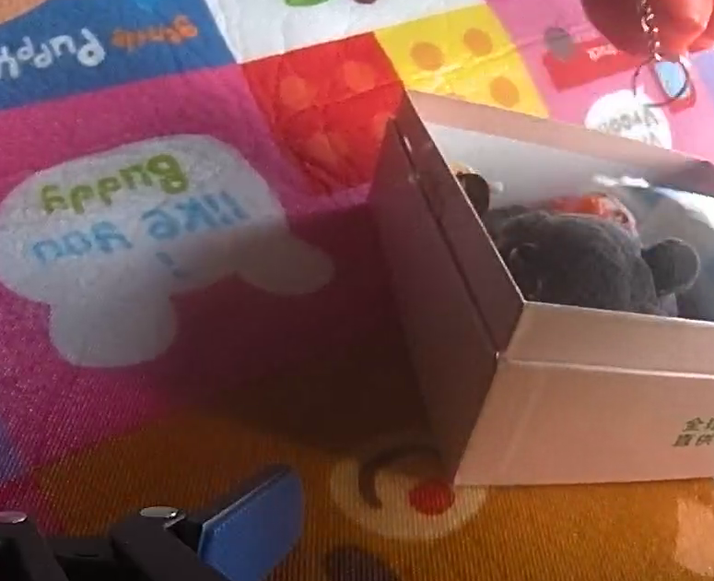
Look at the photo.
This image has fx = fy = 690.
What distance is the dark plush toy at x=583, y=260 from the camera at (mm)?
About 200 mm.

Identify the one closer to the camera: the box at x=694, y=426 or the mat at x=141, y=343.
The box.

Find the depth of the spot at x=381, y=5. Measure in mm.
About 434 mm.

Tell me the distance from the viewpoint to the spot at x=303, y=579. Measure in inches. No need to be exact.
About 7 in.

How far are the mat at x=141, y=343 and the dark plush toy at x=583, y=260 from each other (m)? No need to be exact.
About 0.15 m.

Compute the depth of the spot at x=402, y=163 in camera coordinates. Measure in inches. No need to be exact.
About 12 in.

